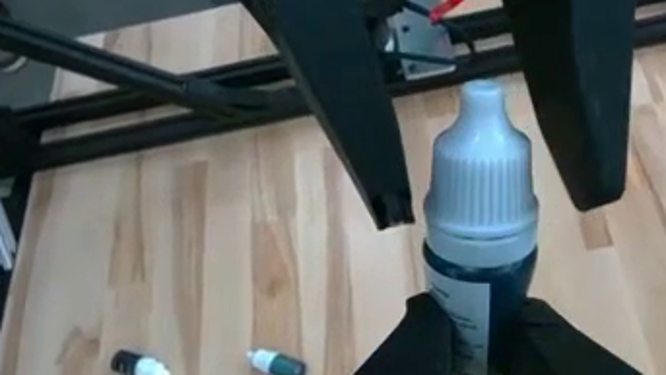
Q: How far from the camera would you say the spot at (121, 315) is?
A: Approximately 0.578 meters.
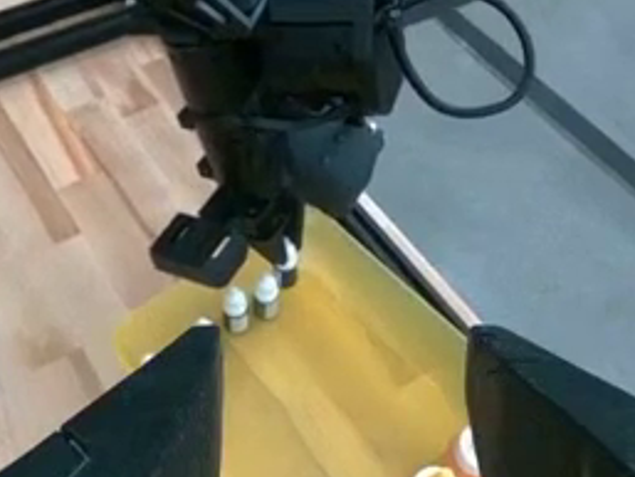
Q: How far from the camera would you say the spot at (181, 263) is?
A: Approximately 0.469 meters.
